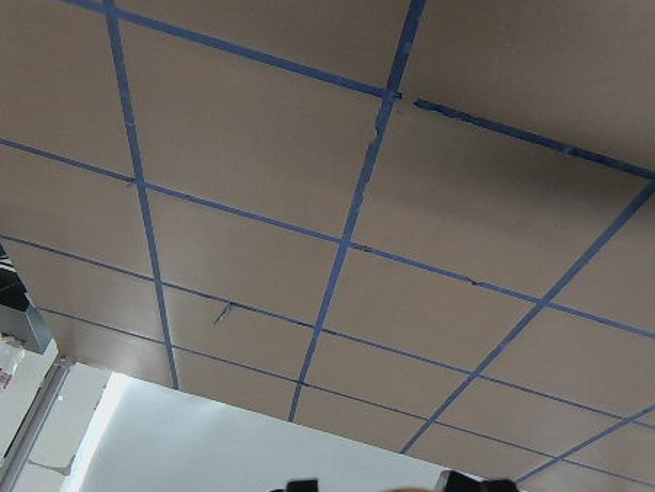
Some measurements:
Question: How long would a straight line from the surface at 505,303 to the surface at 236,166 be?
1. 51.5 centimeters 2. 34.9 centimeters 3. 76.0 centimeters
Answer: 2. 34.9 centimeters

Question: What's nearer the camera in this picture, the surface at 392,9 or the surface at 505,303?
1. the surface at 505,303 2. the surface at 392,9
Answer: 2. the surface at 392,9

Question: Okay, how far behind the surface at 73,25 does the surface at 236,166 sit?
1. 10.6 centimeters 2. 16.0 centimeters
Answer: 1. 10.6 centimeters

Question: Depth to the surface at 101,364, please.
1. 136.3 centimeters 2. 64.8 centimeters 3. 30.9 centimeters 4. 286.3 centimeters
Answer: 1. 136.3 centimeters

Question: Please report the distance between the lens and the surface at 511,0.
1. 91.8 centimeters 2. 180.6 centimeters 3. 46.7 centimeters
Answer: 3. 46.7 centimeters

